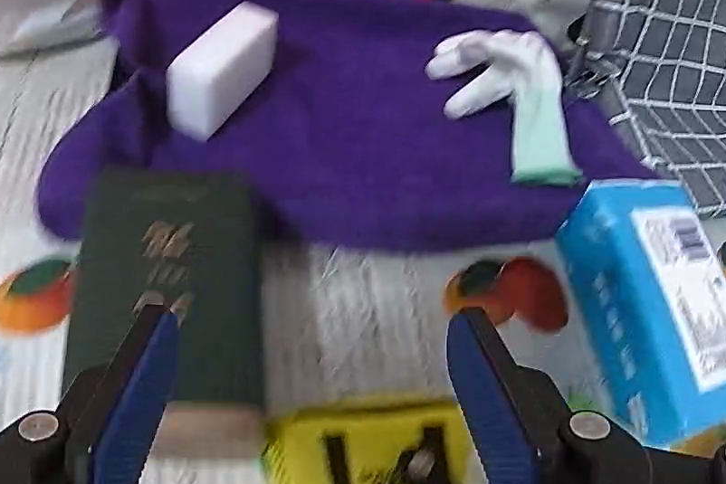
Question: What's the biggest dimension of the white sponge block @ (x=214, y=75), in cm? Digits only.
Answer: 9.5

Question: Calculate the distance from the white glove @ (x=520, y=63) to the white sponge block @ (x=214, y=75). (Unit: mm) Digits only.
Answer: 195

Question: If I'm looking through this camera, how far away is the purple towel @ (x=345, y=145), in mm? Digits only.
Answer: 356

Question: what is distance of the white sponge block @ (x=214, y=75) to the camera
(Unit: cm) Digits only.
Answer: 31.3

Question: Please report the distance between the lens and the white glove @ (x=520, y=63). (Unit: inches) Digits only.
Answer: 13.4

